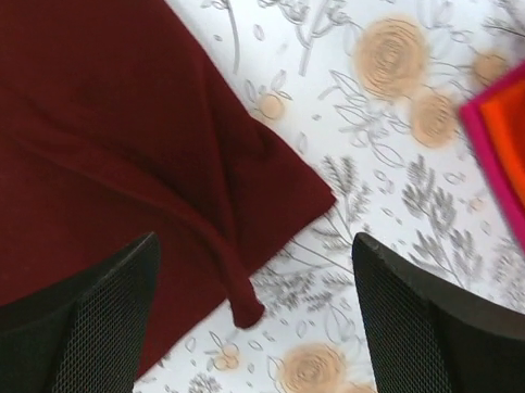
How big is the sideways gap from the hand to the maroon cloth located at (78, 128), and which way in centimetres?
left 8.1

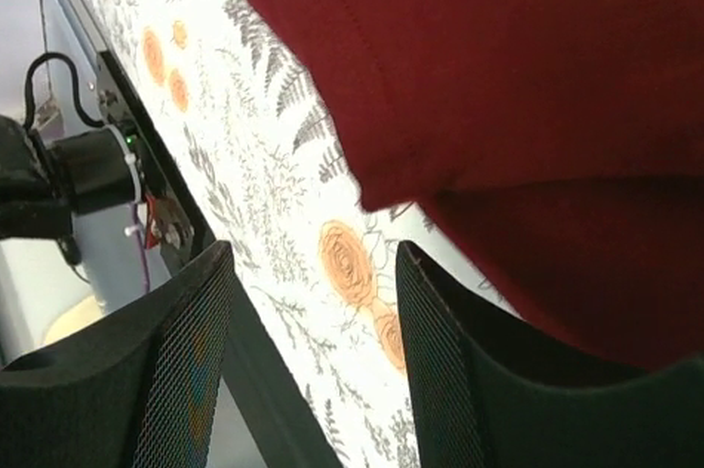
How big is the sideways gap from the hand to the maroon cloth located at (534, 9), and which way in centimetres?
right 4.6

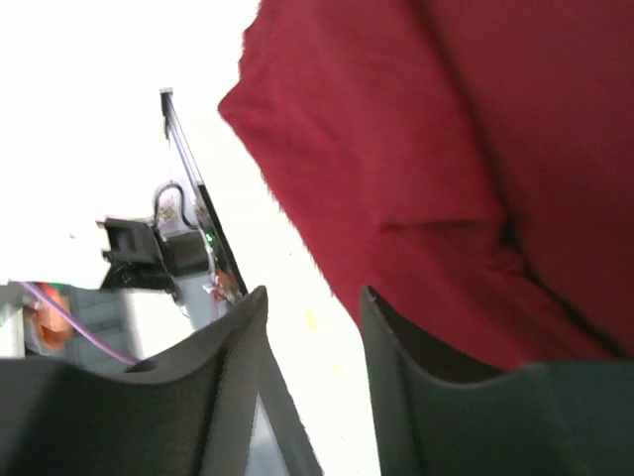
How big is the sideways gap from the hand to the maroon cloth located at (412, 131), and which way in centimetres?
right 3.7

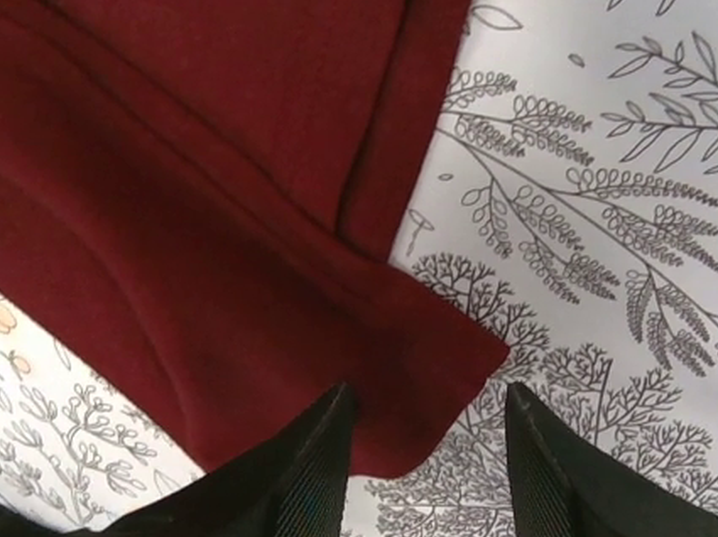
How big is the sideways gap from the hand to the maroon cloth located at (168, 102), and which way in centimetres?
left 5.7

